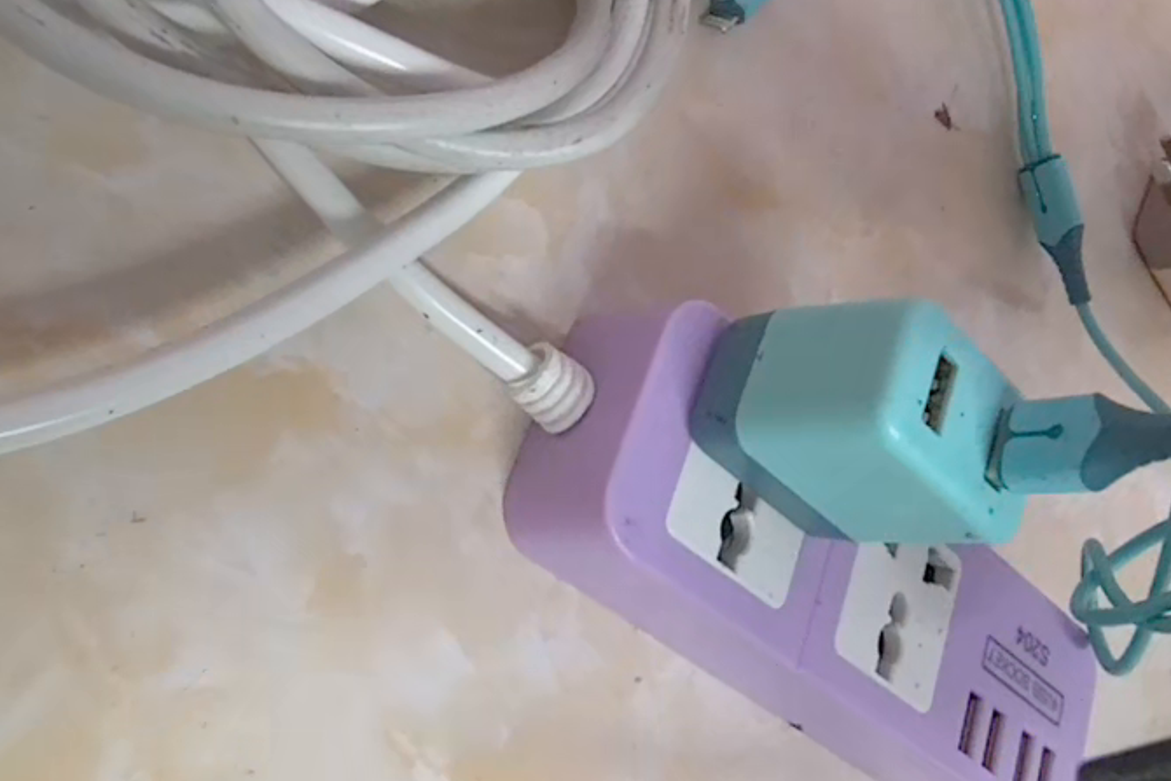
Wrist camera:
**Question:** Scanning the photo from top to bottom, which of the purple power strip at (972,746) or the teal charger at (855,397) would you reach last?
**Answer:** the purple power strip

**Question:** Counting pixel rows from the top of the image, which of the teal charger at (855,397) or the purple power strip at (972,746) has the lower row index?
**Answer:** the teal charger

